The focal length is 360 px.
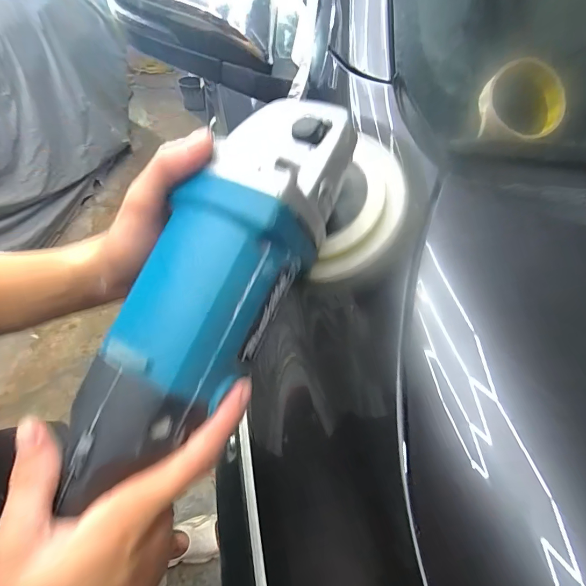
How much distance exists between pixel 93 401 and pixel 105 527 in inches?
2.35

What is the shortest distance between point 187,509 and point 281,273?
1.243m

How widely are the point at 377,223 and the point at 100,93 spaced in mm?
2115

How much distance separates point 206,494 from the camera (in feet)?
4.012

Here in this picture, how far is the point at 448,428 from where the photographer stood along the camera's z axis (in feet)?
2.055

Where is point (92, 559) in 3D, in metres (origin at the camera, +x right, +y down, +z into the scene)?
(-0.090, 0.120, 0.161)

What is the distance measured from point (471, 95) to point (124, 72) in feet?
6.649

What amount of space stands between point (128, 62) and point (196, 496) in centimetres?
203.0

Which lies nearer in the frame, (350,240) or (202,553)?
(350,240)

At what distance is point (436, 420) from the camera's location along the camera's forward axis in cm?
63.5

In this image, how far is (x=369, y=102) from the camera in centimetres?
37.2

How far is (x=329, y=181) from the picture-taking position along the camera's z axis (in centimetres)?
22.8

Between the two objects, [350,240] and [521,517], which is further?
[521,517]

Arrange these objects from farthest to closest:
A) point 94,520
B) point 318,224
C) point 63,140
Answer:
1. point 63,140
2. point 318,224
3. point 94,520

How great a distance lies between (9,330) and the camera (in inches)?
12.33

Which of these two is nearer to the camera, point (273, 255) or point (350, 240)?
point (273, 255)

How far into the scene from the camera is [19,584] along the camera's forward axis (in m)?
0.151

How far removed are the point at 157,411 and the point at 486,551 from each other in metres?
0.592

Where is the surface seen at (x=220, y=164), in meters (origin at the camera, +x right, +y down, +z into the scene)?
(-0.042, -0.074, 0.205)

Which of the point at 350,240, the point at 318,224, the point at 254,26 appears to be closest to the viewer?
the point at 318,224

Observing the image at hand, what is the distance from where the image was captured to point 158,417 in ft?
0.604

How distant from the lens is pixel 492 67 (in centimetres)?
38.7

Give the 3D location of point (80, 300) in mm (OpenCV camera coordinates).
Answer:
(-158, 5, 264)
